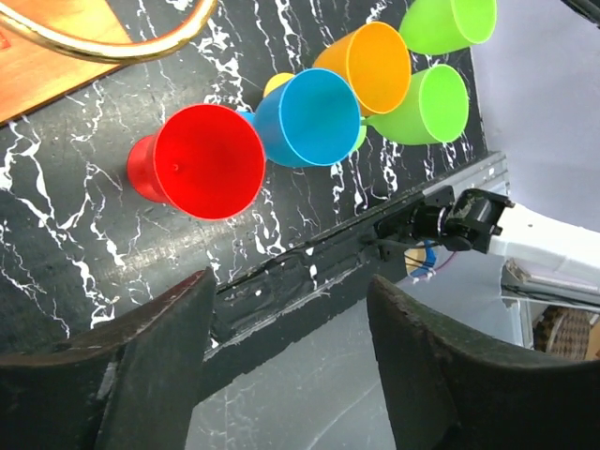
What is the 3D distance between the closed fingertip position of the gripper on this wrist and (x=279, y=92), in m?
0.195

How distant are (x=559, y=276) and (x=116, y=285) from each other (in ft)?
2.583

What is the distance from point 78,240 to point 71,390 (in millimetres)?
359

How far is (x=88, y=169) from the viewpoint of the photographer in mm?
363

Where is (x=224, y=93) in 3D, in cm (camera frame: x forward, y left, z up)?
(43.1, 8.1, 15.8)

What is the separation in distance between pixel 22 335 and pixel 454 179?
0.675 m

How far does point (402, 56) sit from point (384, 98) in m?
0.043

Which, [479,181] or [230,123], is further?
[479,181]

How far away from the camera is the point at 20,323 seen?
1.130 ft

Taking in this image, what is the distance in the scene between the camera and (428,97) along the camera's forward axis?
0.430 m

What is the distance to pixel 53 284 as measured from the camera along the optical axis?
35.6 centimetres

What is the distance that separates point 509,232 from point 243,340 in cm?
37.8

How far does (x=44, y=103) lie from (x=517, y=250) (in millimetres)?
565

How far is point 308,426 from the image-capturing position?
21.58 inches

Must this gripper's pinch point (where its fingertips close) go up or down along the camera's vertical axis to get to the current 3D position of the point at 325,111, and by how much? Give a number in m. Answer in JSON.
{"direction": "up", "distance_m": 0.130}

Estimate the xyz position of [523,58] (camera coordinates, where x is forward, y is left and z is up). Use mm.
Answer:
(654, -416, 305)

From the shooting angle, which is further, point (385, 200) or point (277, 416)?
point (385, 200)

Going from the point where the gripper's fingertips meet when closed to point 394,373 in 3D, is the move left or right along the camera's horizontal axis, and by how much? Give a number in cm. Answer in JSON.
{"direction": "right", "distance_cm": 3.1}

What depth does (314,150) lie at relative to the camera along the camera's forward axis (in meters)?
0.357

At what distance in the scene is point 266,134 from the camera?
0.316 meters

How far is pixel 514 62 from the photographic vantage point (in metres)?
0.667

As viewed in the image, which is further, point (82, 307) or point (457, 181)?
point (457, 181)

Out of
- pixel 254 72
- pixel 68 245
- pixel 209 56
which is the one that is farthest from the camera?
pixel 254 72

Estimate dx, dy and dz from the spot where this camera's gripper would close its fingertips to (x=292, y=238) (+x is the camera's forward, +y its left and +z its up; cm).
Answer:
(35.2, -0.1, 0.4)

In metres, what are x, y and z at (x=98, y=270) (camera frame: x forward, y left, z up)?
(0.377, 0.201, -0.044)

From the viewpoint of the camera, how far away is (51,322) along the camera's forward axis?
0.358 metres

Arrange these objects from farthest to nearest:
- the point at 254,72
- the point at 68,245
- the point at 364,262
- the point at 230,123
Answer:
1. the point at 364,262
2. the point at 254,72
3. the point at 68,245
4. the point at 230,123
